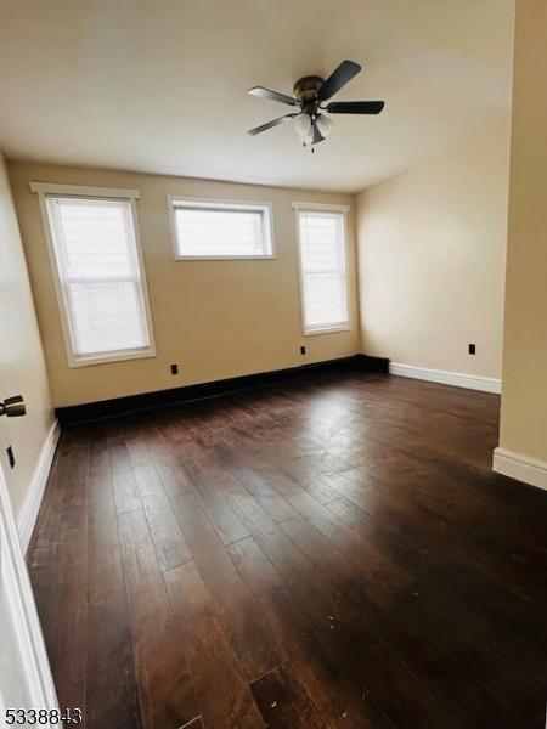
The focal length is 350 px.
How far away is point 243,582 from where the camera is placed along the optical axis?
1.45m

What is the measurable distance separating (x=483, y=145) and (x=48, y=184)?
4.35 metres

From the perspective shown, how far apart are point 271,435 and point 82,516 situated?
1510 mm

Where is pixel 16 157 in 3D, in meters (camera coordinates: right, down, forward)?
(-2.38, -1.92, 3.20)

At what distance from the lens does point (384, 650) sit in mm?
1116

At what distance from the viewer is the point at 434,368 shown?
4.39 m

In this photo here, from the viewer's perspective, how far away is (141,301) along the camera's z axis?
3943 mm

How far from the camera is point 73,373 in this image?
3.69 meters

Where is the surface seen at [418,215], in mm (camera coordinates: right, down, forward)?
(1788, -1833, 4262)

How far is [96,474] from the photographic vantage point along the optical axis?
2545 mm

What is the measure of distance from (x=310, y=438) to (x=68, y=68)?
9.71 feet

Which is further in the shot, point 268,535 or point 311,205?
point 311,205

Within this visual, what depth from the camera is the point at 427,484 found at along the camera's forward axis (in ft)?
6.78

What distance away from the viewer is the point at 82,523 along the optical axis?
1.96m

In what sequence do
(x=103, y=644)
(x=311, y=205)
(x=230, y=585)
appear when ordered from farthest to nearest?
(x=311, y=205)
(x=230, y=585)
(x=103, y=644)

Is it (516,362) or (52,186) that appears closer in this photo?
(516,362)

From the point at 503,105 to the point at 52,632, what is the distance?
4462 millimetres

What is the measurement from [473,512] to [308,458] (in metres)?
1.08

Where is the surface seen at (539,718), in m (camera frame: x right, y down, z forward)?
(0.69, 0.92, 0.90)

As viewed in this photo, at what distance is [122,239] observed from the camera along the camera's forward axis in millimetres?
3812

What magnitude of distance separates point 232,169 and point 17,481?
11.7 ft

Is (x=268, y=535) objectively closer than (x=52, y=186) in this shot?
Yes

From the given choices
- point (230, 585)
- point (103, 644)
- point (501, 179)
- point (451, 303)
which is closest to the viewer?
point (103, 644)
